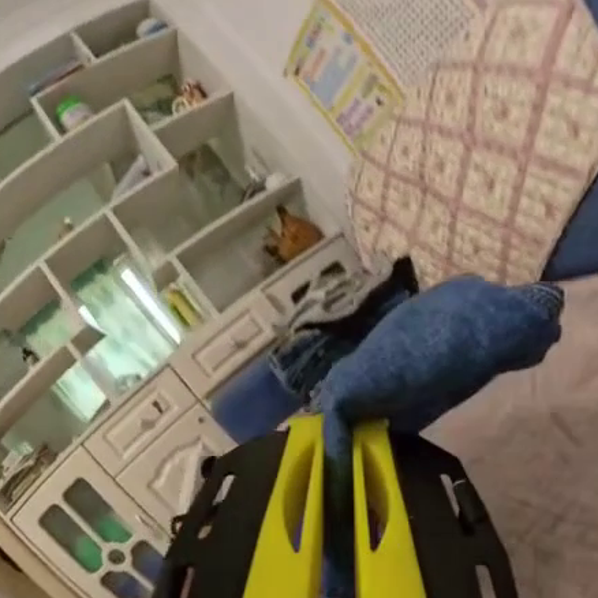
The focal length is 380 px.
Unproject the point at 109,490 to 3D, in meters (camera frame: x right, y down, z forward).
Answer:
(-1.332, 1.179, 2.225)

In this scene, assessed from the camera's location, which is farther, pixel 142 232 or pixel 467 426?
pixel 142 232

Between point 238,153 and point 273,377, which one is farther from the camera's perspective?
point 238,153

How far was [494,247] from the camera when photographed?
1222mm

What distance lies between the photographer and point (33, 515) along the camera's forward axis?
2.08 meters

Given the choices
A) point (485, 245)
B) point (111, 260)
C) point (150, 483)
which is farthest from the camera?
point (111, 260)

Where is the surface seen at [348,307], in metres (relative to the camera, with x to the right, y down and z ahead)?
(0.198, 0.032, 1.556)

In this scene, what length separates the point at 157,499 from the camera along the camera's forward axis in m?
2.28

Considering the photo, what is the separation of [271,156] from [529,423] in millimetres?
2845

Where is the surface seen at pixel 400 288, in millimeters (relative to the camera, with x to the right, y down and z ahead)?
(428, -55, 1627)

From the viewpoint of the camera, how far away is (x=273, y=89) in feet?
9.31

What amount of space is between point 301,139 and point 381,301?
1.77m

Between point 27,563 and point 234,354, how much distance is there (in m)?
2.25

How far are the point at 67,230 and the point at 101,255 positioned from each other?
1.171 feet

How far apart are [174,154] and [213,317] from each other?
158.9 cm

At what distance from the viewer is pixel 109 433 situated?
2.29 m

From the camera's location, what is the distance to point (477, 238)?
50.51 inches

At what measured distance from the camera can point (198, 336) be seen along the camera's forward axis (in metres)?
2.49

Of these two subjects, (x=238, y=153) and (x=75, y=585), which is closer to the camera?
(x=75, y=585)

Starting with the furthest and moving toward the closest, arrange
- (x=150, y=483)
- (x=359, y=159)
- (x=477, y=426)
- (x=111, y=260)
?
(x=111, y=260) → (x=150, y=483) → (x=359, y=159) → (x=477, y=426)

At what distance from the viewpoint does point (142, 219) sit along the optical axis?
3067 mm

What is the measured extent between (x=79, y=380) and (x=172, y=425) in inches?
45.29

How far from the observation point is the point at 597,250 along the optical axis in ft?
2.98
